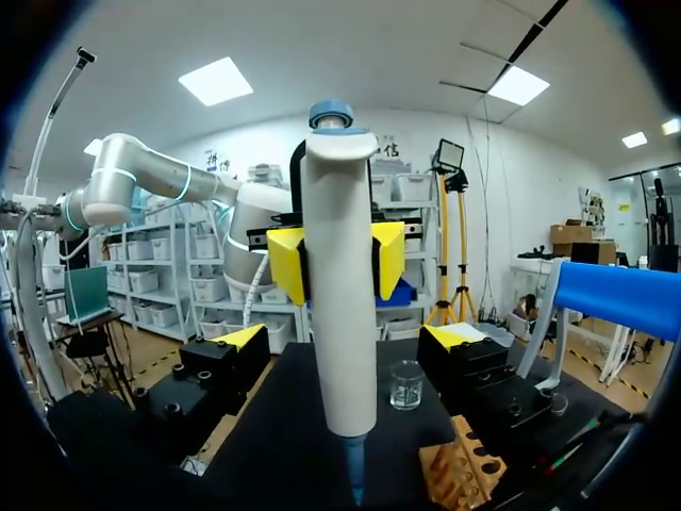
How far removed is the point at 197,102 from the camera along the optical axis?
162.9 centimetres

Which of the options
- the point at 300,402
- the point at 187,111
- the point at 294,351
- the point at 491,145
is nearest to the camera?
the point at 300,402

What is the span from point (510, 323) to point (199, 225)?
375.1 cm

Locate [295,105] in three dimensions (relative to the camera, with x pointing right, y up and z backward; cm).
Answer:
(-56.3, 161.9, -212.1)

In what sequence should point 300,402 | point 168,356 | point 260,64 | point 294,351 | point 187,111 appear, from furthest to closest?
point 187,111 → point 168,356 → point 260,64 → point 294,351 → point 300,402

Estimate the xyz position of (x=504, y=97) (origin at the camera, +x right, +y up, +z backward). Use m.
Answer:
(1.788, 1.702, -1.587)

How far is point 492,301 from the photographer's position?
2.25 m

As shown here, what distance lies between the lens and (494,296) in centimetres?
226.0

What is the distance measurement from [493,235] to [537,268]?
0.81 metres

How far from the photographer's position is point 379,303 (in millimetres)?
1716

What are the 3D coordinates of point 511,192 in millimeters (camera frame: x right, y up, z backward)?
(2126, 733, -2232)

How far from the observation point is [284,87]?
69.35 inches

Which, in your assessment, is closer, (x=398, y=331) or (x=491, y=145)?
(x=398, y=331)

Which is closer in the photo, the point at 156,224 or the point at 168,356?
the point at 168,356

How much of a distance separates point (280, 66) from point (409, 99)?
1.42m

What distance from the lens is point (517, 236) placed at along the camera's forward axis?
224.2 cm

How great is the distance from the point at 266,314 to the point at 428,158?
243.1cm

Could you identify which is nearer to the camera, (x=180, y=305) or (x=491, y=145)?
(x=180, y=305)

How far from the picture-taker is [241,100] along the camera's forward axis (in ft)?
6.01

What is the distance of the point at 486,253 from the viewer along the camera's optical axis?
7.341 ft

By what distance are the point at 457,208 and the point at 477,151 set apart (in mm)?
839

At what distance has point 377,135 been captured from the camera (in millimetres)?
2271

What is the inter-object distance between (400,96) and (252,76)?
5.074 ft
